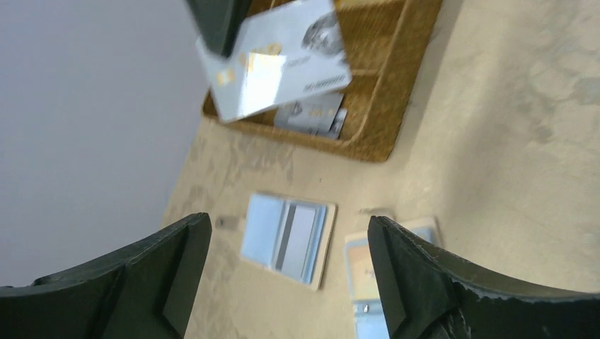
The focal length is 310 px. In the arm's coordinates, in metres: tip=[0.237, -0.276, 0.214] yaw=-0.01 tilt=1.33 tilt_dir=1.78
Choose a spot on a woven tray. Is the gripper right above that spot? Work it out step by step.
Woven tray: at (386, 27)
Where the gripper would land: (436, 259)
Gap right in the image: about -0.004 m
Gap up in the image: about 0.273 m
Image right, in the arm's axes = (cos(yaw), sin(yaw)) = (cos(-0.01), sin(-0.01)) = (1.000, -0.010)
Image up, in the arm's axes = (-sin(yaw), cos(yaw)) = (0.010, 1.000)
Move = gap right * image right + gap up * image up = -0.004 * (1.000, -0.010) + 0.273 * (0.010, 1.000) = (-0.001, 0.273) m
New position = tip + move = (0.237, -0.276) + (-0.001, 0.273) = (0.236, -0.003) m
Length of the move = sqrt((-0.001)^2 + 0.273^2) = 0.273 m
Lined up (within 0.02 m)? 0.273 >= 0.02, so no
